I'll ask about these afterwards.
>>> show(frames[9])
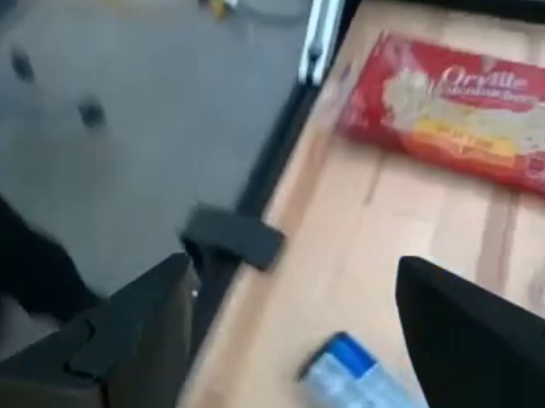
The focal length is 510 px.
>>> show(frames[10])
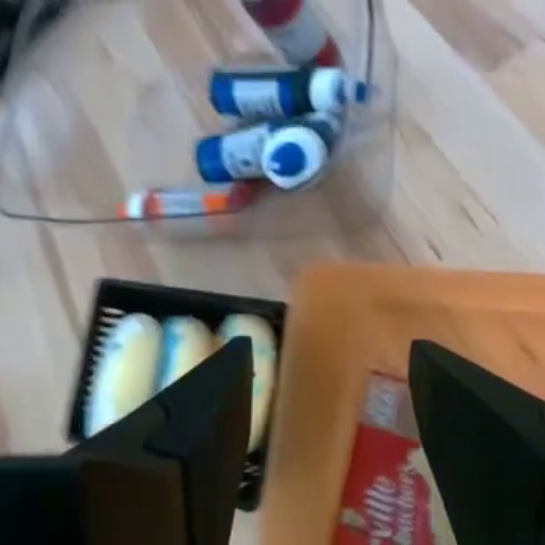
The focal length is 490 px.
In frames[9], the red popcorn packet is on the right.
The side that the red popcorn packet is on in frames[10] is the right.
